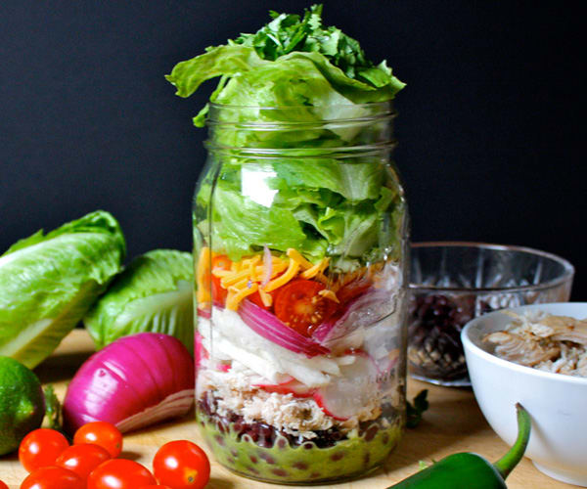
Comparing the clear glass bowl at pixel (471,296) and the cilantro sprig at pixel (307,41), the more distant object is the clear glass bowl.
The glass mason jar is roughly 0.095 m across.
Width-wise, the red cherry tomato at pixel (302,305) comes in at 0.026 m.
